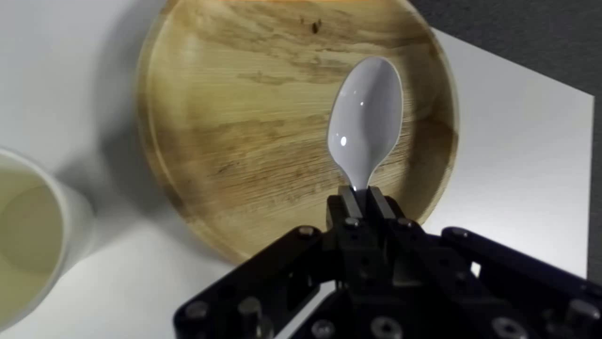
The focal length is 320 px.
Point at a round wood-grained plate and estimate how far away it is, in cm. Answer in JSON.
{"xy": [247, 61], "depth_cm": 25.5}
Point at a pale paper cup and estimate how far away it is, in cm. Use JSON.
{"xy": [44, 210], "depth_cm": 20.5}
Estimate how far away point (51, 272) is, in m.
0.202
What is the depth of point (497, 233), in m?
0.319
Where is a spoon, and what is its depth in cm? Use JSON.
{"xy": [364, 126], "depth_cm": 16.9}
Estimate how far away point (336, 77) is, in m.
0.278
